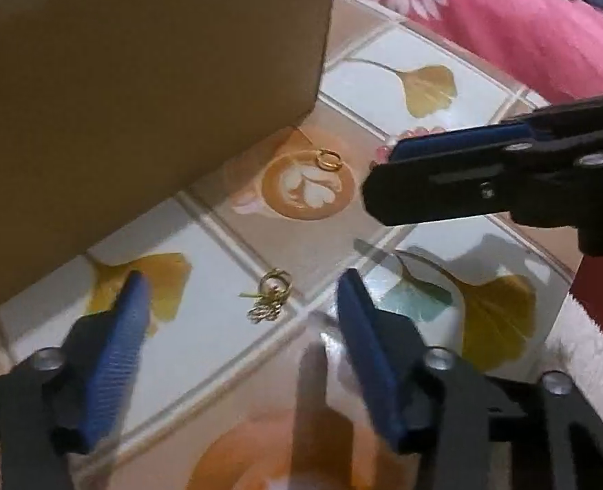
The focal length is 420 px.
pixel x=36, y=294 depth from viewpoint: 5 inches.
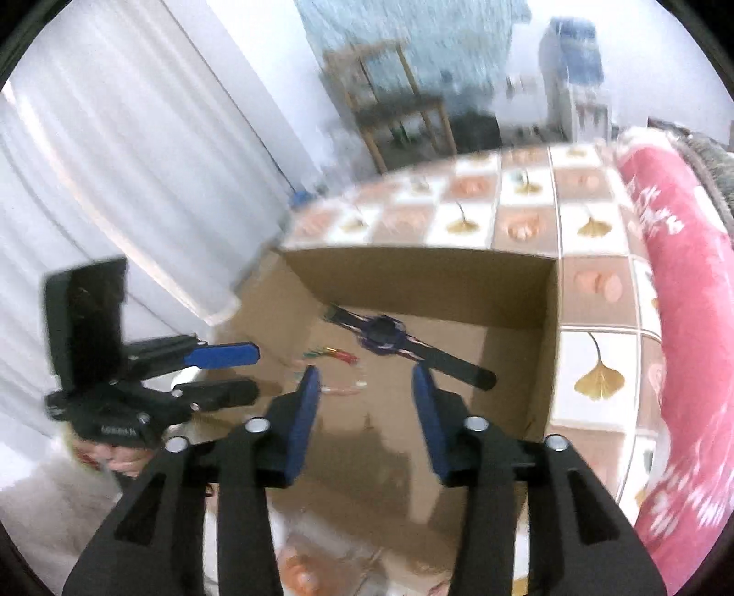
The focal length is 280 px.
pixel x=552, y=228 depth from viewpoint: 12 inches.
